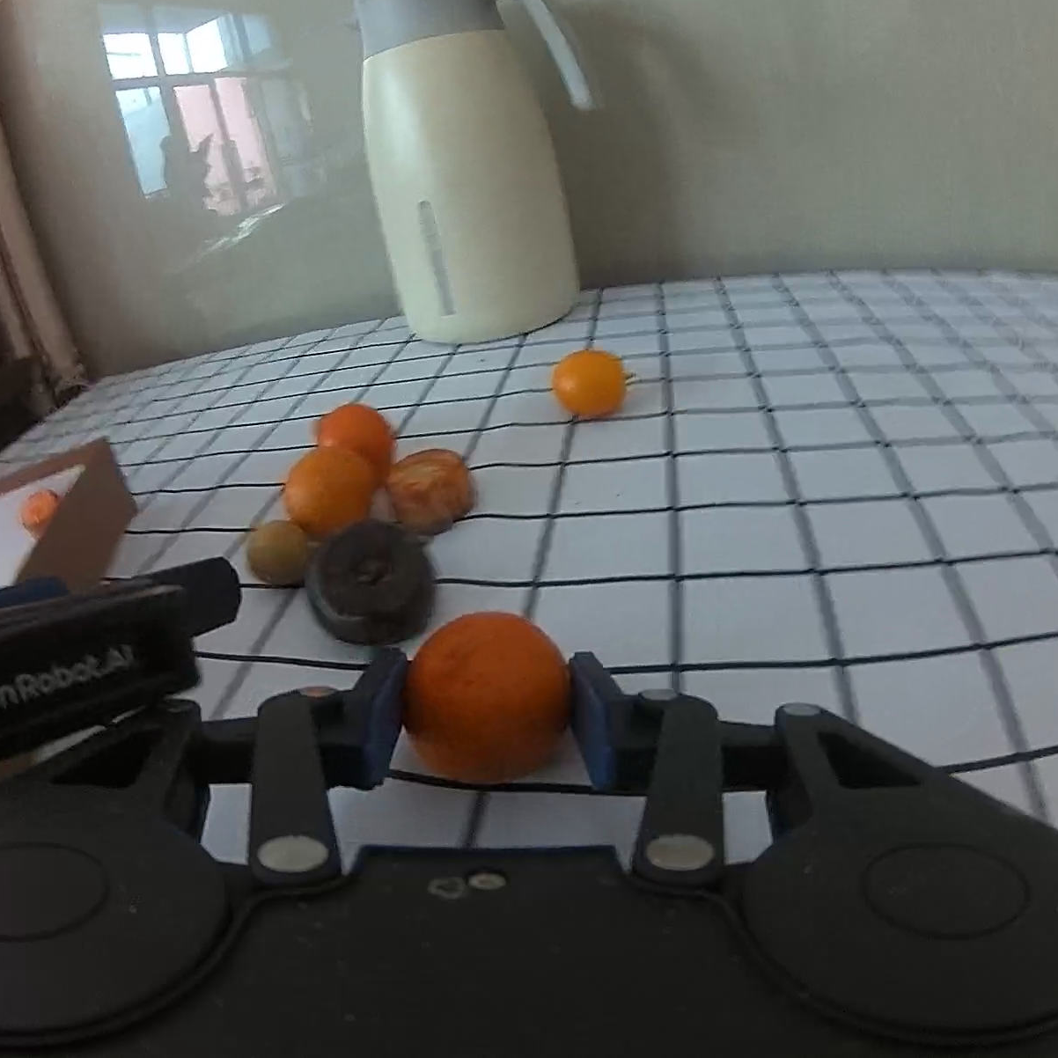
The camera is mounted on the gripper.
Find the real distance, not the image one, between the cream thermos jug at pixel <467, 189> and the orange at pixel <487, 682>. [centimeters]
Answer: 35.4cm
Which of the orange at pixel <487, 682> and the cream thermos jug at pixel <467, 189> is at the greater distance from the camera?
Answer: The cream thermos jug lies farther out.
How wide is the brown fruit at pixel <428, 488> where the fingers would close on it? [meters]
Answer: 0.033m wide.
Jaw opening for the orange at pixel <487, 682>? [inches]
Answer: Something like 1.2in.
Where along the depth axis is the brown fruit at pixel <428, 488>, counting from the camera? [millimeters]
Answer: It's 250mm away.
